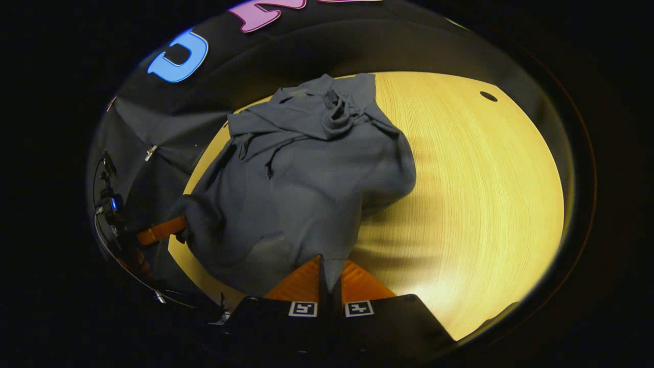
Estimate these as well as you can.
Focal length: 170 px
Prompt: Point (302,116) — depth?
Response: 32.5 cm

Prompt: checking depth order, point (266,72) or point (362,254) nearer the camera?
Response: Point (362,254)

Prompt: Compute the depth of point (290,293) in camera coordinates.
Response: 8.1 cm

Prompt: Looking at this photo, what's the depth of point (379,223)?
Response: 18.5 cm

Prompt: I want to know how far point (191,163) is from point (266,72).
Response: 81.2 cm

Prompt: What's the range from the camera to point (191,163)?
Response: 76.6 cm

Prompt: Distance of point (379,183) relative to point (362,254)?
Response: 10.2 cm

Prompt: How far away from the viewer does point (379,183) sit?
Response: 20.3 cm

